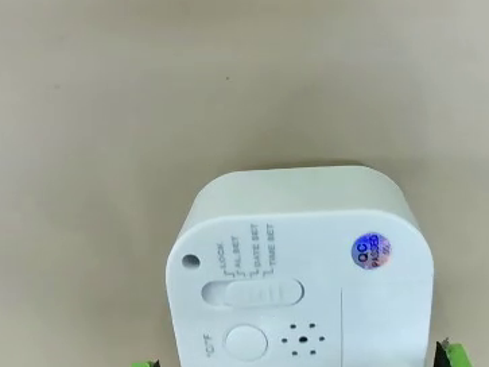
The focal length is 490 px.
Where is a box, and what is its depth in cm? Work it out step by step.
Position in the image: (298, 320)
Edge pixels: (180, 353), (426, 345)
Size in pixels = √((426 - 180)² + (353 - 345)²) = 246 px
Real size ≈ 6.9 cm
Distance from the camera = focal length · real size / size in pixels = 490 · 6.9 / 246 = 13.7 cm
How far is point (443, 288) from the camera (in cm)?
17.0
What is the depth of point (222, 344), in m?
0.130
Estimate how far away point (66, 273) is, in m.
0.180
